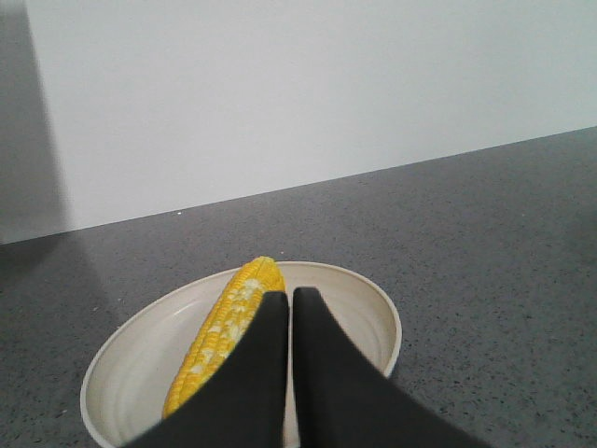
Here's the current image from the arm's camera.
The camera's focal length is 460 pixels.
**Question:** Does the camera see the spot at pixel (404,346) from a shorter distance than the spot at pixel (497,18)?
**Answer:** yes

**Question:** Does the gap between the lens and the spot at pixel (559,253) exceed 190 mm?
**Answer:** yes

**Question:** Quick one: depth of the spot at pixel (190,301)?
**Answer:** It's roughly 351 mm from the lens.

**Question:** Tell me the distance from the camera to the spot at pixel (516,378).
**Answer:** Approximately 242 mm.

**Question:** Could you estimate how far the spot at pixel (510,377) is from the camera?
**Answer:** The spot at pixel (510,377) sits about 243 mm away.

**Question:** Estimate depth: the spot at pixel (100,379).
**Answer:** Depth: 265 mm.

